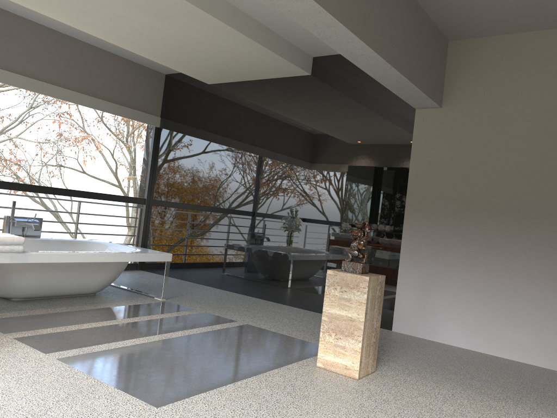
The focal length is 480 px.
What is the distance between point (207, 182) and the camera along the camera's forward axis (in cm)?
666

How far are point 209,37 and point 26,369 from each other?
3.53m

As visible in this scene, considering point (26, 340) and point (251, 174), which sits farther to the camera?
point (251, 174)

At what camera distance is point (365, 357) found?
332 centimetres

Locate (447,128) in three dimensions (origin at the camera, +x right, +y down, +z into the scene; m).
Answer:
(1.69, -0.75, 4.82)

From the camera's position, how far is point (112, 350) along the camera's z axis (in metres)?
3.29

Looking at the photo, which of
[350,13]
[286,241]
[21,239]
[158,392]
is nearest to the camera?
[158,392]

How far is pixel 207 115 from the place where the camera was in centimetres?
677

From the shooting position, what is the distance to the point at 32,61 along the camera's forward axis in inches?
225

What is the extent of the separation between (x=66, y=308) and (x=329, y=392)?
260 cm

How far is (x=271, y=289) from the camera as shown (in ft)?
19.3

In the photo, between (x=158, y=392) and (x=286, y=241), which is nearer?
(x=158, y=392)

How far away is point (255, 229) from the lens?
610cm

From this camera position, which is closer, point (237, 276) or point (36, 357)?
point (36, 357)

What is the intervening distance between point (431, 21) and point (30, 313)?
171 inches

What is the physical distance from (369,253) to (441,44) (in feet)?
7.30

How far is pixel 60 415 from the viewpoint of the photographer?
2240mm

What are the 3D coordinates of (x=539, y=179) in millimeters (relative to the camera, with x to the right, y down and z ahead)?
(2337, -217, 4313)

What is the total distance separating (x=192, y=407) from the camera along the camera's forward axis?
98.0 inches

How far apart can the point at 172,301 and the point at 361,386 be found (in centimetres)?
267

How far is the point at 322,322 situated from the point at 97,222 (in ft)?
19.8

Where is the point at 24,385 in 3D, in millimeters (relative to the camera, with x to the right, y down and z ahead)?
(-1333, 950, 2528)

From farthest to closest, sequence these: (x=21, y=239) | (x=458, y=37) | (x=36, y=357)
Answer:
(x=458, y=37), (x=21, y=239), (x=36, y=357)
